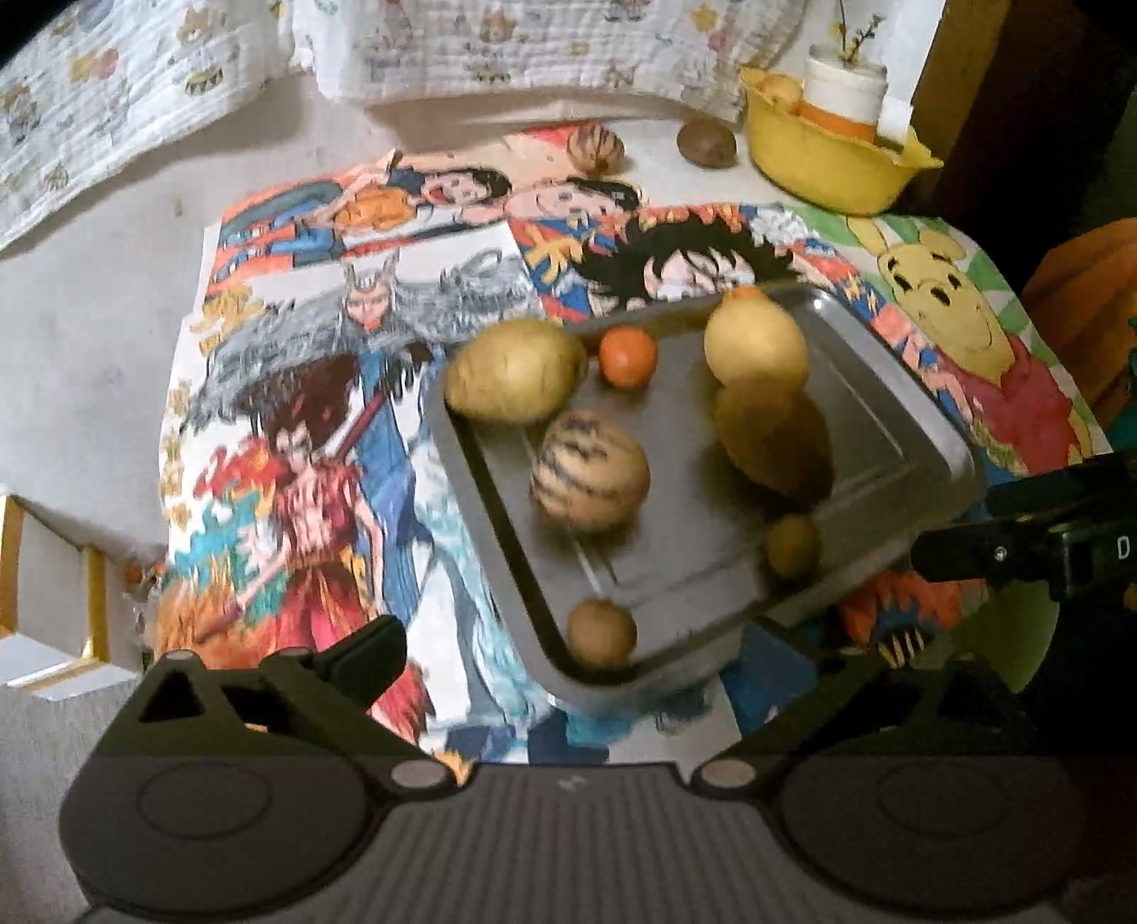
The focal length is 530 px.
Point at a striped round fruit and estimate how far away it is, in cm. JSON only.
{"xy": [590, 479], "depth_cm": 20.9}
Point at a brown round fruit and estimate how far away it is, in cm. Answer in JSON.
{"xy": [602, 630], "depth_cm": 20.3}
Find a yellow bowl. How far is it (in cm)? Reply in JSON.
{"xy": [843, 175], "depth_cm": 36.8}
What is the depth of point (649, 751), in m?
0.20
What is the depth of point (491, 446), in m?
0.27
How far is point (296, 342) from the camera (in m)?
0.29
